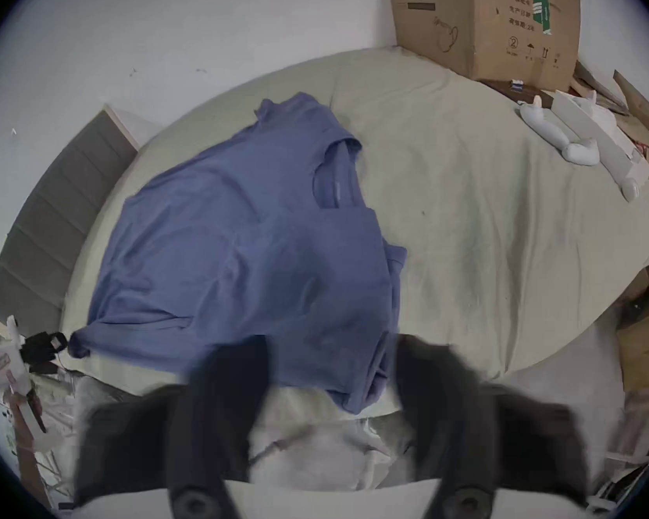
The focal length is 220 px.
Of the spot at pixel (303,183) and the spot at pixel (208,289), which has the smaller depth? the spot at pixel (208,289)
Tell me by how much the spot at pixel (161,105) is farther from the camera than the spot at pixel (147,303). roughly 492 millimetres
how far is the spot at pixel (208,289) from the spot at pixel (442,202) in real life roughly 292 millimetres
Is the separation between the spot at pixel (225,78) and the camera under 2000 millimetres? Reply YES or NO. YES
